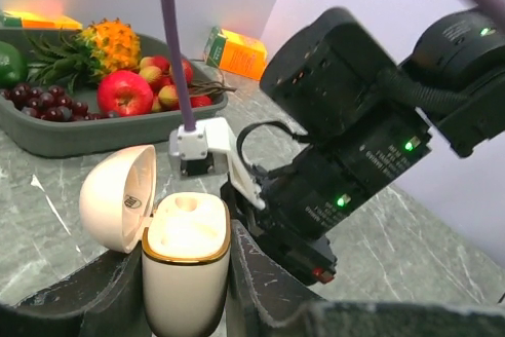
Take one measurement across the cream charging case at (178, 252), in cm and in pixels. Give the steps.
Physical span: about 5.1 cm
Opposite edges: (114, 154), (220, 315)
Span in pixels = sqrt((220 - 114)^2 + (315 - 154)^2) = 193 px
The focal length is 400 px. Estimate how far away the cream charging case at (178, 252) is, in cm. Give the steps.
Depth = focal length * physical span / span in pixels = 400 * 5.1 / 193 = 10.6 cm
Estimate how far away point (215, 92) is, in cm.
65.2
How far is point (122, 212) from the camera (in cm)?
9.5
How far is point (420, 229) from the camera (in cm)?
65.7
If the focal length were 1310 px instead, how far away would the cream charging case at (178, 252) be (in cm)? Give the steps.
Depth = focal length * physical span / span in pixels = 1310 * 5.1 / 193 = 34.6 cm
